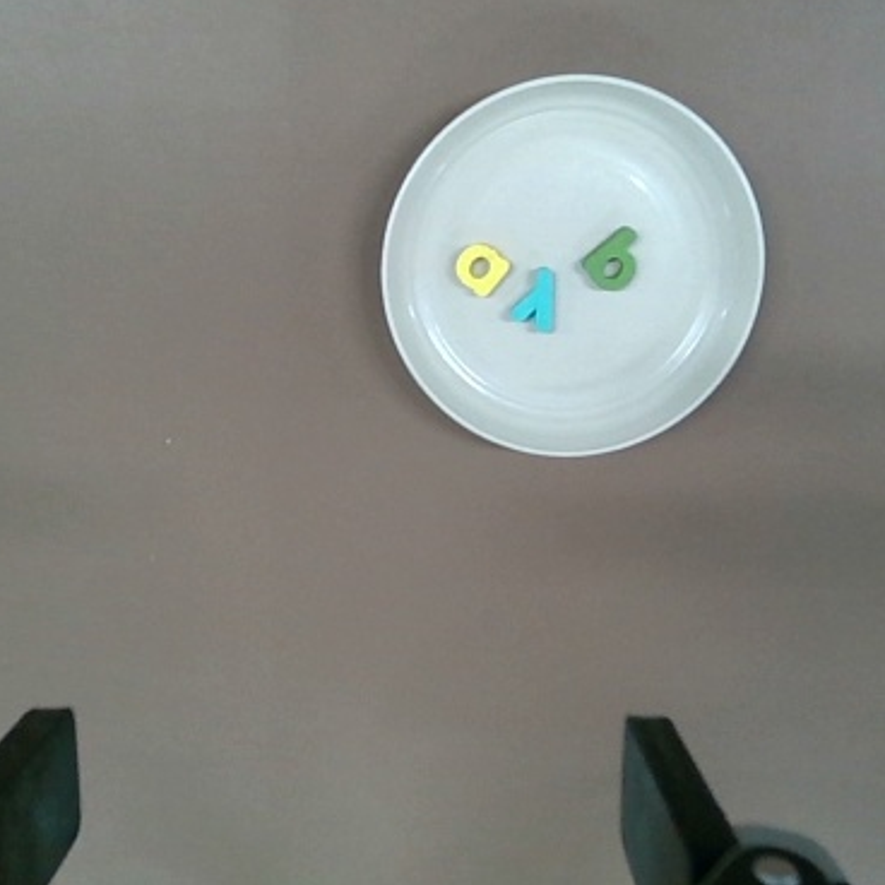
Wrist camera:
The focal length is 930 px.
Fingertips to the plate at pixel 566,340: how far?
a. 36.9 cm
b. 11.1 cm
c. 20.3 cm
a.

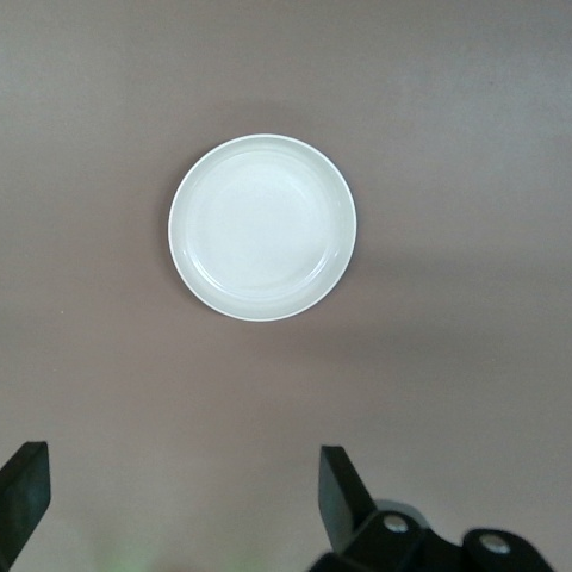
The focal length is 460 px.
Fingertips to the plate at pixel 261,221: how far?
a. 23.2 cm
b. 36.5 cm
b.

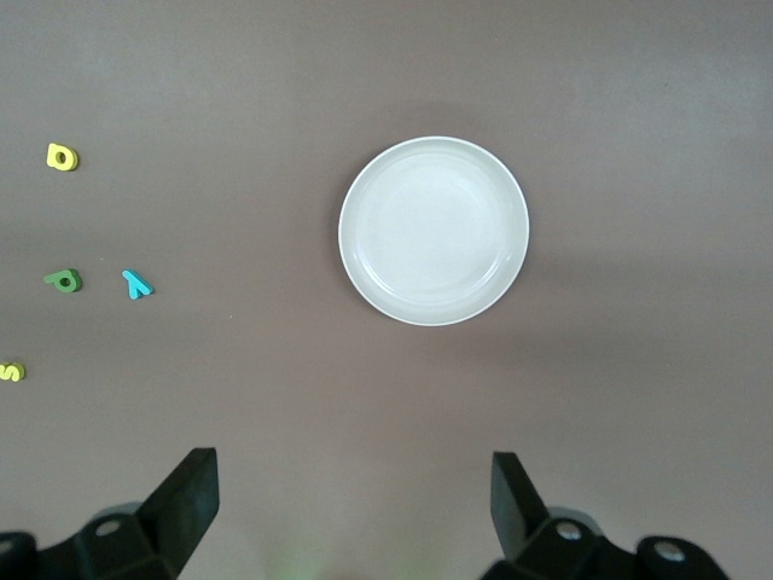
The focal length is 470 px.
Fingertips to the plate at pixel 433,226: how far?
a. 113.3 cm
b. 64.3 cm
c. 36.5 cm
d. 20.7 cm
c.

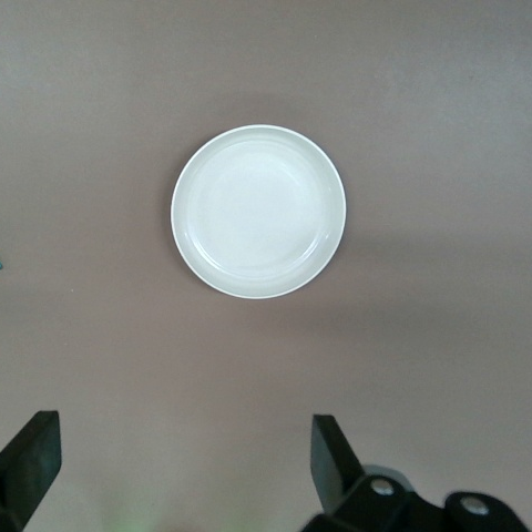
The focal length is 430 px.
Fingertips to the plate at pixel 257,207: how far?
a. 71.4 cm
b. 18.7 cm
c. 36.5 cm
c.

